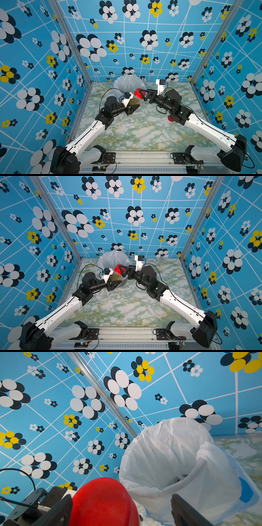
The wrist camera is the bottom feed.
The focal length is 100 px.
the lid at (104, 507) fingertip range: 1.5 cm
